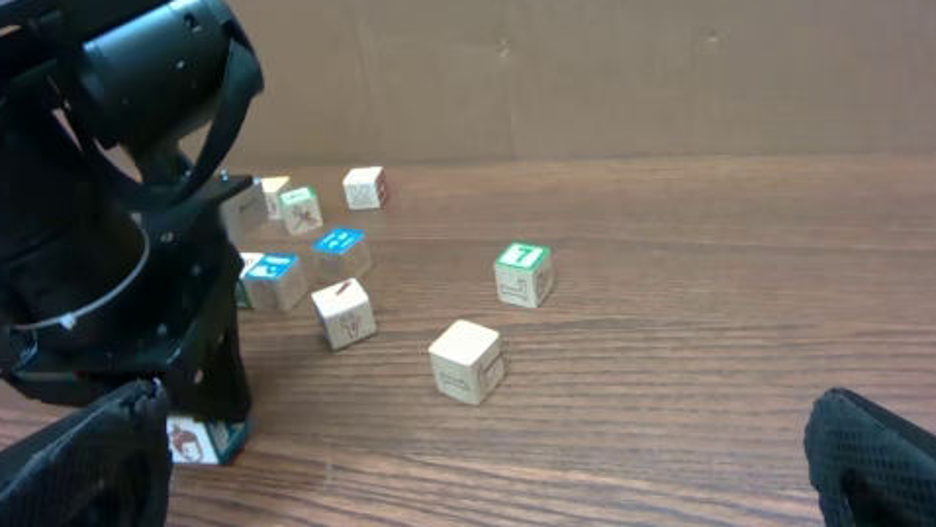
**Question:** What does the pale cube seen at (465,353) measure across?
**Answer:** Just about 4.2 centimetres.

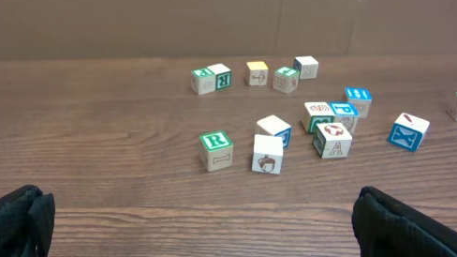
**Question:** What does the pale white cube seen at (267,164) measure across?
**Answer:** Just about 2.9 centimetres.

